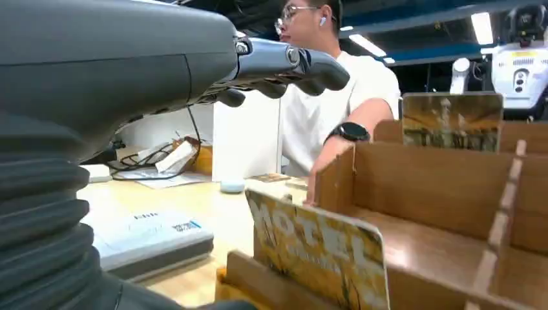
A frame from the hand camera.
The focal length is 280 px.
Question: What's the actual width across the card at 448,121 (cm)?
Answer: Somewhere near 3.3 cm.

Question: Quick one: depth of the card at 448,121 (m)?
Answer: It's roughly 0.170 m from the lens.

